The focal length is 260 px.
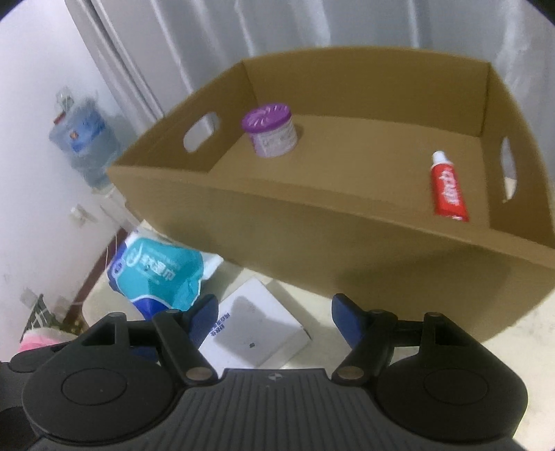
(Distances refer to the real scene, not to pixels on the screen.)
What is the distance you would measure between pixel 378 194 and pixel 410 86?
0.536 ft

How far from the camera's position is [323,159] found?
29.5cm

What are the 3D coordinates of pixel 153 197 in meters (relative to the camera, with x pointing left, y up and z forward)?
(0.112, 0.031, 0.199)

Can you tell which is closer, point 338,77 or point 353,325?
point 353,325

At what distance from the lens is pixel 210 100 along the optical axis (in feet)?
1.02

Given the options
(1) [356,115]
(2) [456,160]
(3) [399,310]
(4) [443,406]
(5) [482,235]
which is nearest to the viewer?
(4) [443,406]

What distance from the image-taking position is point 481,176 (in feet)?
0.71

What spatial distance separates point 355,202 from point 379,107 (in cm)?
27.2

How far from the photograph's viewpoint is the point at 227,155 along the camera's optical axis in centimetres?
35.5

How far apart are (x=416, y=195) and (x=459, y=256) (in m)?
0.16

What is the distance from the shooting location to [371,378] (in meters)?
0.05

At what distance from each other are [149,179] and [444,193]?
250 mm

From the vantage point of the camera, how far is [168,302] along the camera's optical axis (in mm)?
189

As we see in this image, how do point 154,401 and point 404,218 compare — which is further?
point 404,218

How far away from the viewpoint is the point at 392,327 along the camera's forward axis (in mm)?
78

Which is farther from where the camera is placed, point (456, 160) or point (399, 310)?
point (456, 160)

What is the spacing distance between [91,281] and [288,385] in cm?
146.0

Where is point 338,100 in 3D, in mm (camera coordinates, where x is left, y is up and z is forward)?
(-81, 192, 322)

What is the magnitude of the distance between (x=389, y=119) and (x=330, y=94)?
0.298 feet

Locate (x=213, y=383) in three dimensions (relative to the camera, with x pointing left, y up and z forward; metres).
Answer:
(0.017, -0.037, 0.052)

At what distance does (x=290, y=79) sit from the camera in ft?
1.07

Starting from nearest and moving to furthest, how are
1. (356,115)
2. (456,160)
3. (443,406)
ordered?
1. (443,406)
2. (456,160)
3. (356,115)

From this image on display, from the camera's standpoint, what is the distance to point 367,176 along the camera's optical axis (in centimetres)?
26.1
